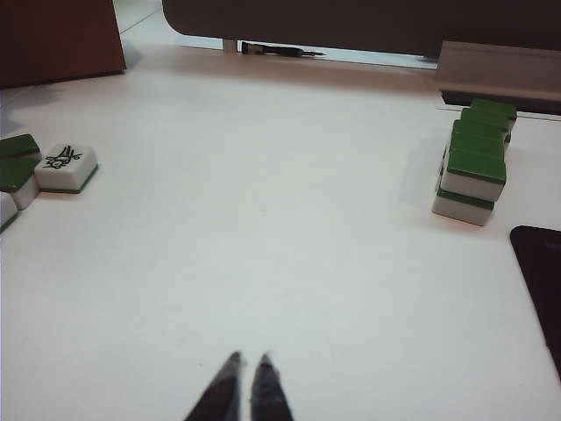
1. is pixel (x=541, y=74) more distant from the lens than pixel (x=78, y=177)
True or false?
True
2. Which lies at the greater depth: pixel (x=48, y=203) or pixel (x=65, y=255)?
Pixel (x=48, y=203)
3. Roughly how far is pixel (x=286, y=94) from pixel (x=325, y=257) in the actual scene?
0.303 m
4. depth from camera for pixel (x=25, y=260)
0.271 m
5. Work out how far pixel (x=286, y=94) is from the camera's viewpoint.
0.525 m
